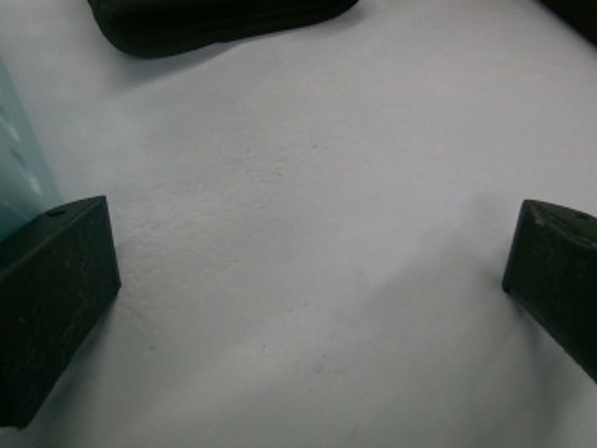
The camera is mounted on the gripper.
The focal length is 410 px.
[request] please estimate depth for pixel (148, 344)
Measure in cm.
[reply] 9.1 centimetres
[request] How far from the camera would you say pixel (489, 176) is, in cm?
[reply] 11.2 centimetres
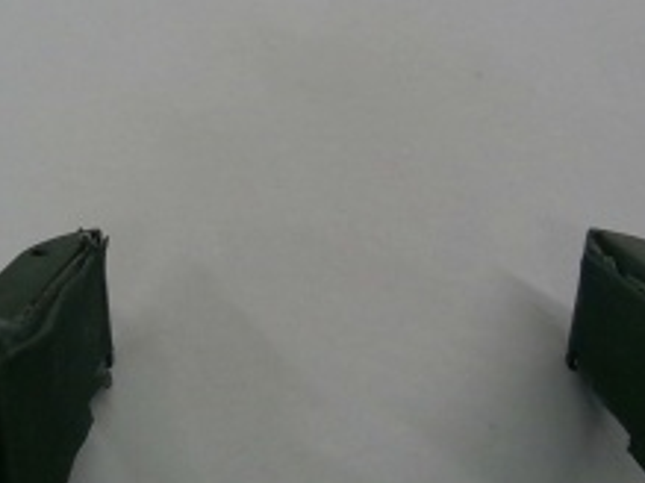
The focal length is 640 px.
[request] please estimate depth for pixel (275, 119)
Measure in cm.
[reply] 13.2 centimetres
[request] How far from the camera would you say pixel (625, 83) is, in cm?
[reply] 14.0 centimetres
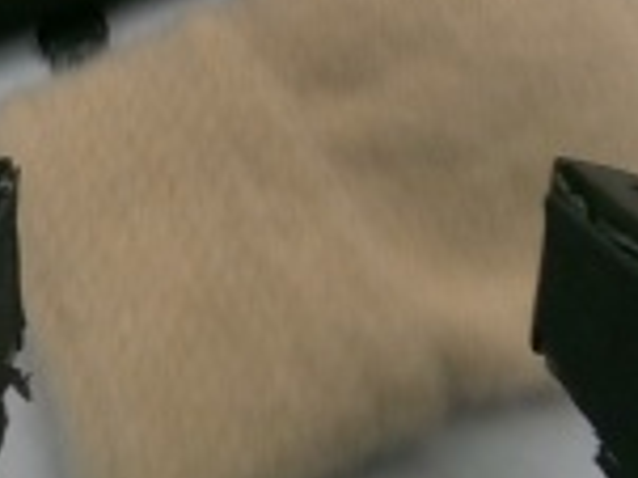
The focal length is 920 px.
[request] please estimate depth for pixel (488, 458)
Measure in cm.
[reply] 14.2 centimetres
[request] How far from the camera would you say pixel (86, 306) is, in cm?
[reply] 12.7 centimetres
